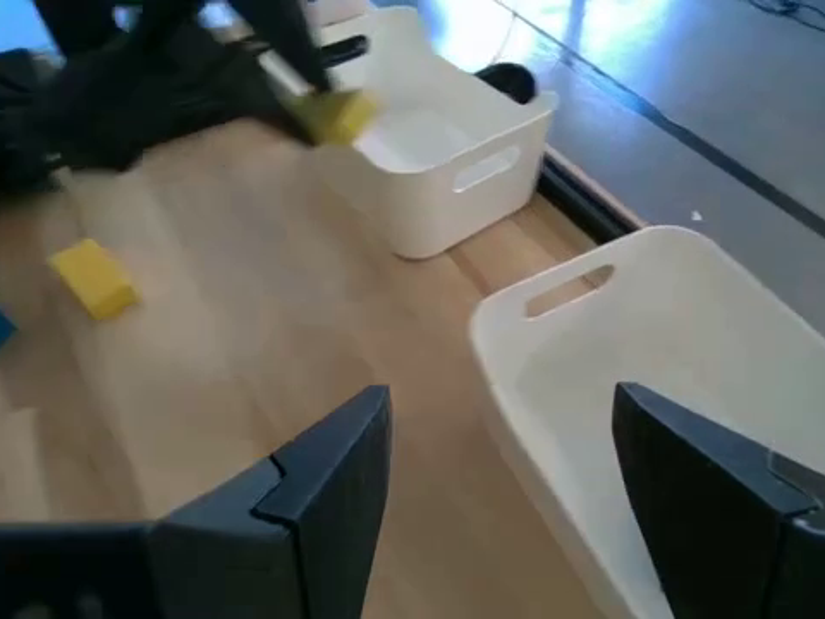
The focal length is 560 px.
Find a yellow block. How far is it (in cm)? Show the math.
Location: (88, 267)
Opposite edges: (76, 293), (116, 261)
Size in pixels = √((116 - 76)² + (293 - 261)²) = 51 px
True size ≈ 3.1 cm
Depth = focal length × true size / size in pixels = 560 × 3.1 / 51 = 34.0 cm
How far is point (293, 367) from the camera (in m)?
0.338
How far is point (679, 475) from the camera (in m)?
0.080
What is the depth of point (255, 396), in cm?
32.5
